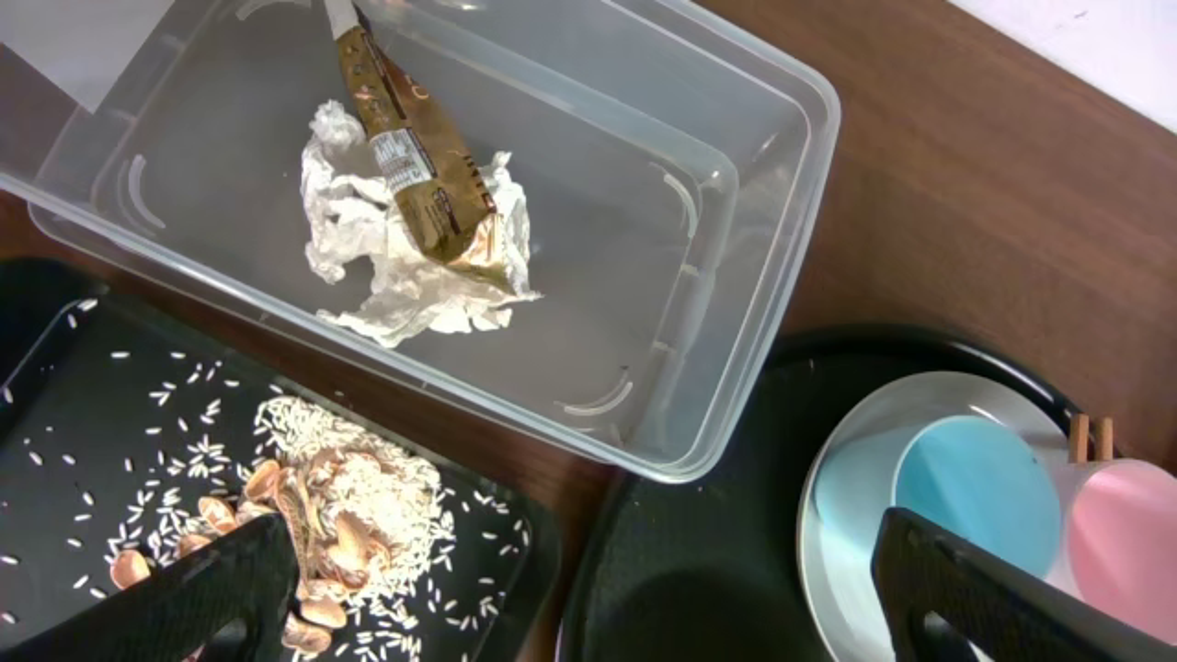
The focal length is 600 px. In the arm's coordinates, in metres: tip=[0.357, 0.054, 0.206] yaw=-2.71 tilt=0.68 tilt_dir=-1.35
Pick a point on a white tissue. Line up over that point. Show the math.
White tissue: pixel (427, 296)
Spot straight below the gripper: (516, 484)
Offset right in the picture ≈ -0.044 m
Offset up in the picture ≈ 0.083 m
Picture right, in the arm's axes = (cos(yaw), sin(yaw)) = (cos(-2.71), sin(-2.71)) = (-0.908, -0.418)
Picture up, in the arm's axes = (-sin(yaw), cos(yaw)) = (0.418, -0.908)
Move = offset right × picture right + offset up × picture up = -0.044 × (-0.908, -0.418) + 0.083 × (0.418, -0.908) = (0.075, -0.057) m
New position = tip + move = (0.357, 0.054) + (0.075, -0.057) = (0.432, -0.003) m
Length of the move = √(0.075² + (-0.057)²) = 0.094 m
Lined up before the move (within 0.02 m)? 0.094 ≥ 0.02, so no
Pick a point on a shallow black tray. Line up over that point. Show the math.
Shallow black tray: pixel (83, 412)
Spot straight below the gripper: (516, 484)
Offset right in the picture ≈ -0.199 m
Offset up in the picture ≈ 0.032 m
Picture right, in the arm's axes = (cos(yaw), sin(yaw)) = (cos(-2.71), sin(-2.71)) = (-0.908, -0.418)
Picture up, in the arm's axes = (-sin(yaw), cos(yaw)) = (0.418, -0.908)
Move = offset right × picture right + offset up × picture up = -0.199 × (-0.908, -0.418) + 0.032 × (0.418, -0.908) = (0.194, 0.054) m
New position = tip + move = (0.357, 0.054) + (0.194, 0.054) = (0.551, 0.108) m
Length of the move = √(0.194² + 0.054²) = 0.201 m
Lined up before the move (within 0.02 m)? 0.201 ≥ 0.02, so no
